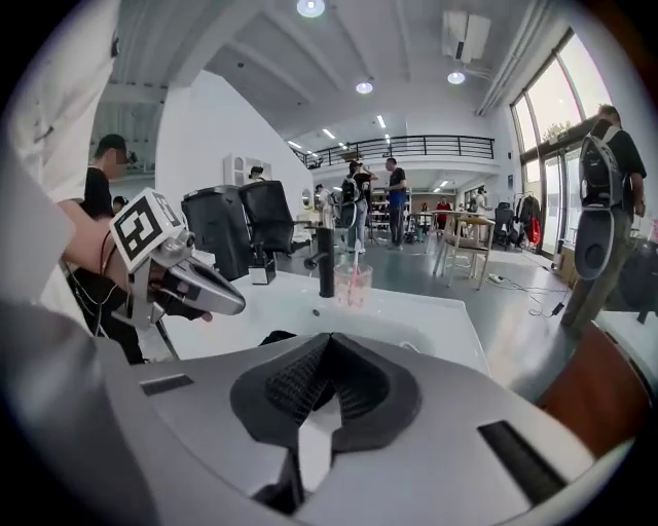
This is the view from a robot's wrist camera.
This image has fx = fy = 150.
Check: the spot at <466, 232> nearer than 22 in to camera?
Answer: no
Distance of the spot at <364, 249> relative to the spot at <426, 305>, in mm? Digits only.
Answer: 2653
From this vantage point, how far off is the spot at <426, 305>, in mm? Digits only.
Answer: 335
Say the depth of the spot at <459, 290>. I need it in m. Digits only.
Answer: 1.295
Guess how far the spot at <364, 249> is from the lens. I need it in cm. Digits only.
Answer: 294.4
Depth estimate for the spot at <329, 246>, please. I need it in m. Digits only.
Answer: 0.378
